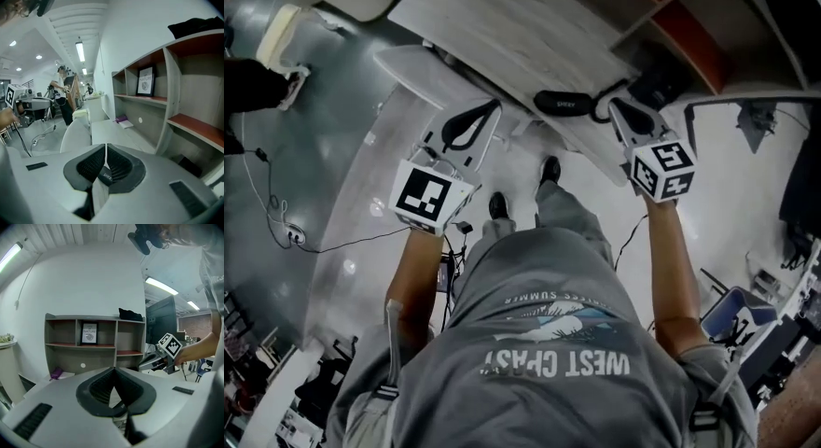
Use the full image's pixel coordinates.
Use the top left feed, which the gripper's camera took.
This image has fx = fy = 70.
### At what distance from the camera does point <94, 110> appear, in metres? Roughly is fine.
1.30 m

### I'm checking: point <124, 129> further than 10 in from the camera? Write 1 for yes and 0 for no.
1

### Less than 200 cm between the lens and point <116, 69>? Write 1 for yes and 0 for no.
1

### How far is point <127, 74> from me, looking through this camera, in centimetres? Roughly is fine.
46 cm

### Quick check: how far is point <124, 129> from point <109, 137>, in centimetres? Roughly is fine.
19 cm

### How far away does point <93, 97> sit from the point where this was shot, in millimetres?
1191 mm

